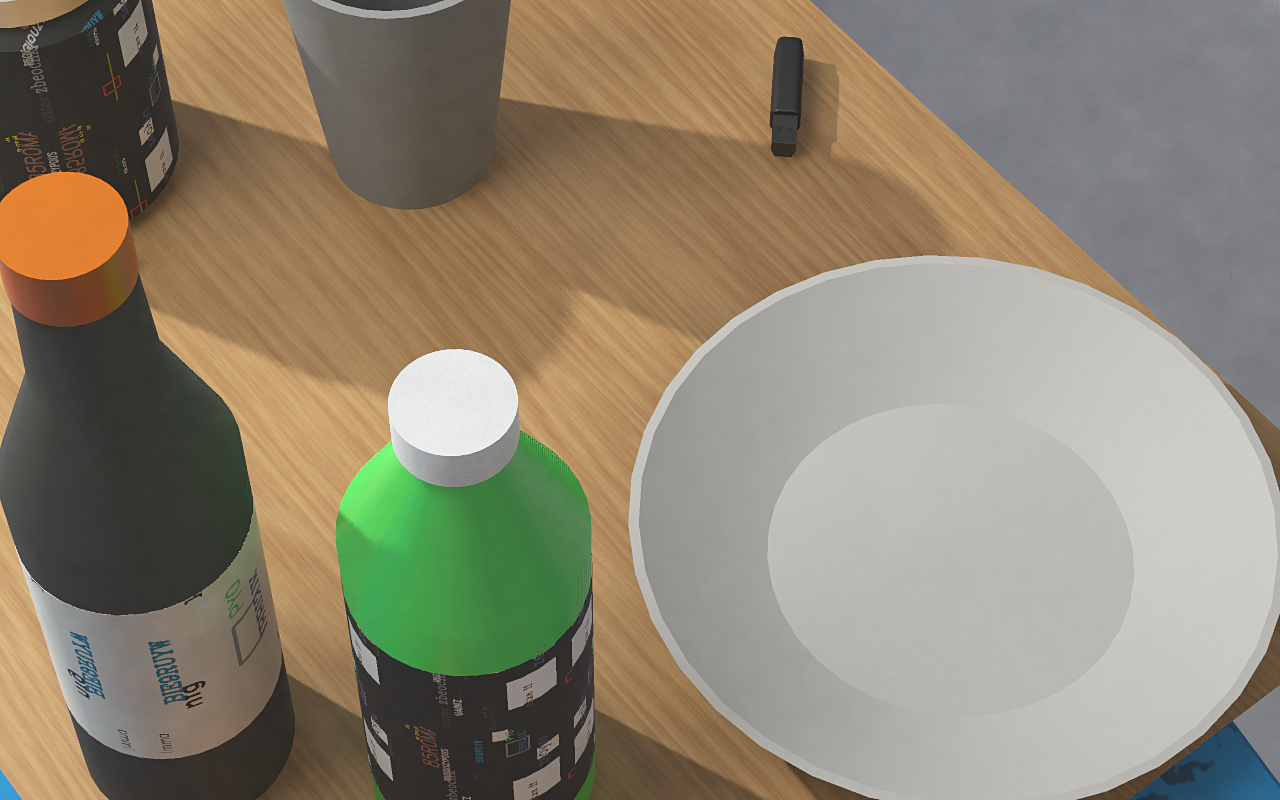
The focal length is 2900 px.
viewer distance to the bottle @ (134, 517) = 68.4 cm.
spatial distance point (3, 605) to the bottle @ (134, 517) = 17.7 cm.
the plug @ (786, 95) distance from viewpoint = 94.3 cm.
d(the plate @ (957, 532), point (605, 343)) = 12.6 cm.
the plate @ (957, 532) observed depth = 85.6 cm.
